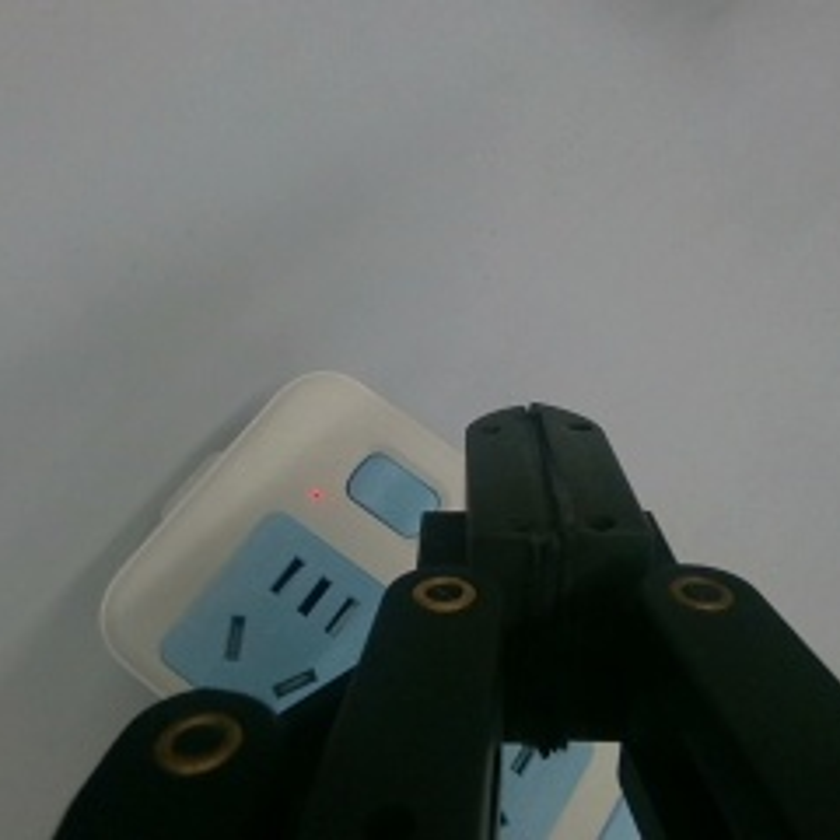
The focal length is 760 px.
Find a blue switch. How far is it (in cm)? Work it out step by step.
Position in the image: (390, 491)
Opposite edges: (375, 516), (409, 472)
Span in the image = sqrt((409 - 375)^2 + (516 - 472)^2) = 56 px
Physical span ≈ 1.1 cm
Depth = focal length * physical span / span in the image = 760 * 1.1 / 56 = 14.9 cm
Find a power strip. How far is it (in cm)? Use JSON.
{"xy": [243, 593], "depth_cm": 14.1}
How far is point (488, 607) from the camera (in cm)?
7.0
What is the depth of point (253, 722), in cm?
5.8
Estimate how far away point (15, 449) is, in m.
0.17
